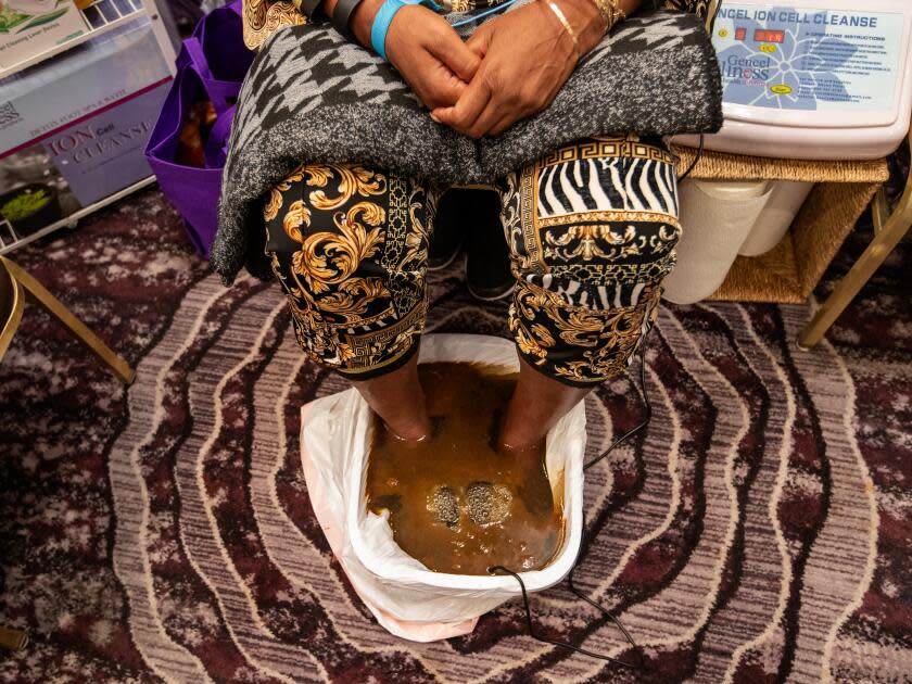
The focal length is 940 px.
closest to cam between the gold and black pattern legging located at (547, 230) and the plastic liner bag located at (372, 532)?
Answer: the gold and black pattern legging
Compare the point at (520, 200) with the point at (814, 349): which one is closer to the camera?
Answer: the point at (520, 200)
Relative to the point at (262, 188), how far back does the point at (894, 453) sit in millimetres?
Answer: 469 millimeters
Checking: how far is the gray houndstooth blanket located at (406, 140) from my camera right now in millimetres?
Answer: 1095 millimeters
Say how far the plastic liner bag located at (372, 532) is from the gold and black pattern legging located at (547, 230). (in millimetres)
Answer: 528 millimeters
